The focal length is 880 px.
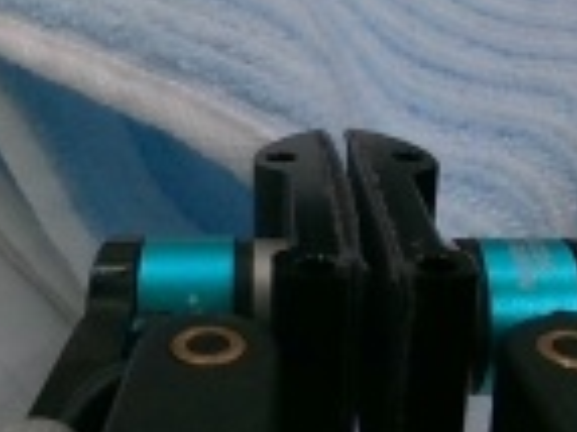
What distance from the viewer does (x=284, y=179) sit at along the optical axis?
0.095 meters

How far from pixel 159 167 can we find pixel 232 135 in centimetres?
2.9

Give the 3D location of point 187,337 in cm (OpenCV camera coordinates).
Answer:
(-0.8, 1.0, 7.2)

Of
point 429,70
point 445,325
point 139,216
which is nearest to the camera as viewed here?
point 445,325

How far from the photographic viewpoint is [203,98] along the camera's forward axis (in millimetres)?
134

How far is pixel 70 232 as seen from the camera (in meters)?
0.137

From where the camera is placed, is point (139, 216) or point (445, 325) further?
point (139, 216)

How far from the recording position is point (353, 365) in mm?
84

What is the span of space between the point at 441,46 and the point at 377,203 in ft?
0.413

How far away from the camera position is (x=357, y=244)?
0.088 metres

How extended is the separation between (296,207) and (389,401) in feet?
0.070

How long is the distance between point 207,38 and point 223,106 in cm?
2.3

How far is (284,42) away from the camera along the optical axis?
16.2 cm

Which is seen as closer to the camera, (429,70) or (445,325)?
(445,325)

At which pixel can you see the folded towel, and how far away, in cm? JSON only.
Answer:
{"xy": [445, 26], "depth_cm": 21.3}

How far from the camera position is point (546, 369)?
71mm

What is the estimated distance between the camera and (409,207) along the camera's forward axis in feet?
0.294

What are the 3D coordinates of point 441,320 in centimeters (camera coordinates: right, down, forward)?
(1.3, 0.9, 7.9)
